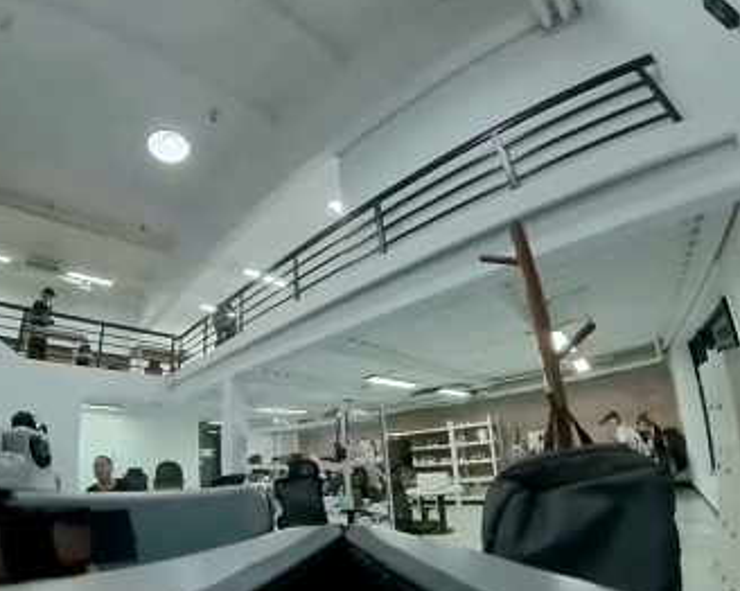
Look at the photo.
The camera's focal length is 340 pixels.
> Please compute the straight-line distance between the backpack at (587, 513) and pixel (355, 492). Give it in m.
Around 3.08 m, point to point.
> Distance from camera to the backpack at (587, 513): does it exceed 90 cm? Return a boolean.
False
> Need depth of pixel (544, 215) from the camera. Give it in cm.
219 cm, roughly.
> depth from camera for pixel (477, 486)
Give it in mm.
Pixel (477, 486) sits about 5892 mm away.
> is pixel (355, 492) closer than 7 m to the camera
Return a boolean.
True
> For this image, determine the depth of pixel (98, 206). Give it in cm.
That's 544 cm.
